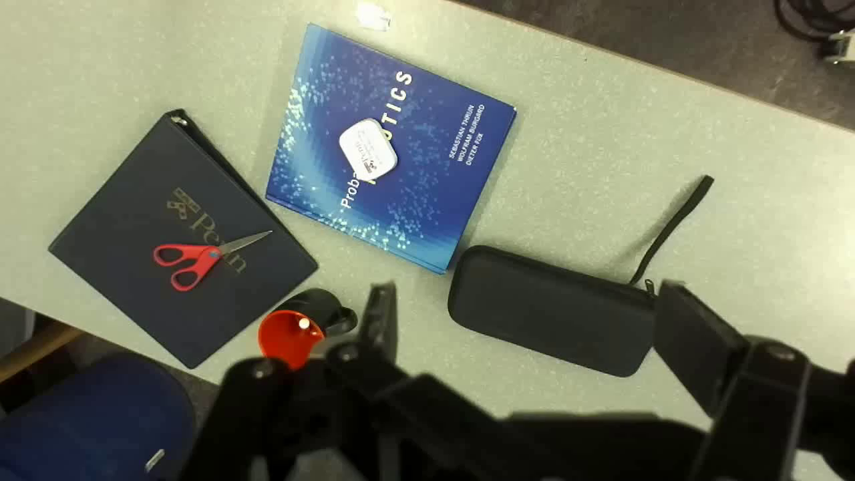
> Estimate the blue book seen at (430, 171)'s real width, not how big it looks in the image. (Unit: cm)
Approximately 23.6 cm
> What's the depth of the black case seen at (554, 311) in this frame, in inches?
Approximately 21.6 in
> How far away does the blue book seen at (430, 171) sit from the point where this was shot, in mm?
Approximately 540 mm
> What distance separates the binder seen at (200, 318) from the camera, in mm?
Approximately 700 mm
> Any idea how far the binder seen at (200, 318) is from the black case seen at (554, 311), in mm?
Approximately 491 mm
